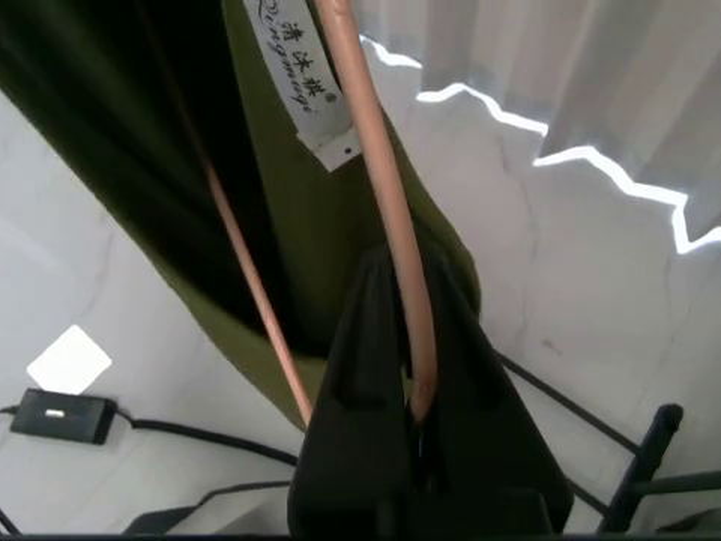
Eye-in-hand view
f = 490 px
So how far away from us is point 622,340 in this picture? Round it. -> 112cm.
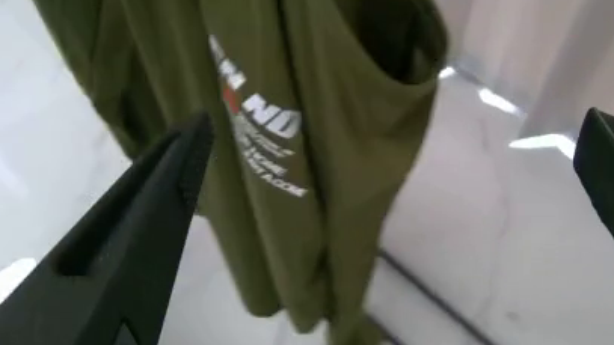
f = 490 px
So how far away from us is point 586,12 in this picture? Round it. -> 107cm.
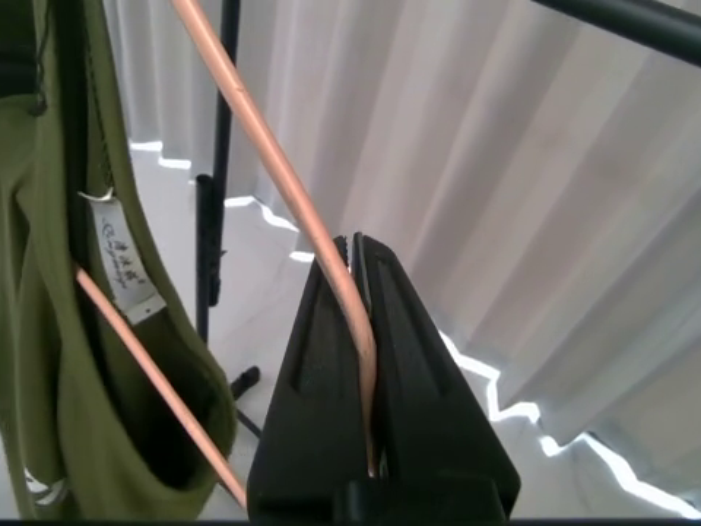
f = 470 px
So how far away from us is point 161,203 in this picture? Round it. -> 171cm.
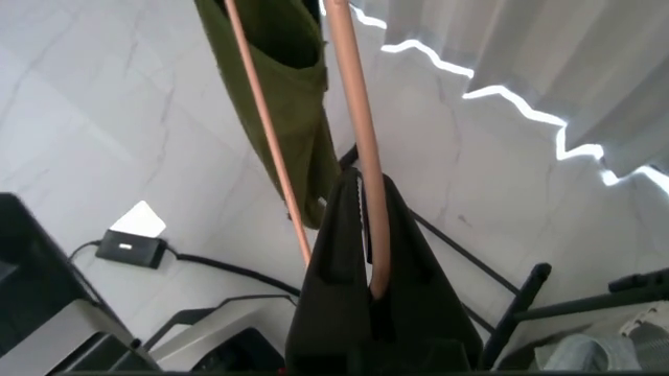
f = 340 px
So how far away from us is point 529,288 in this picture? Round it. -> 100cm.
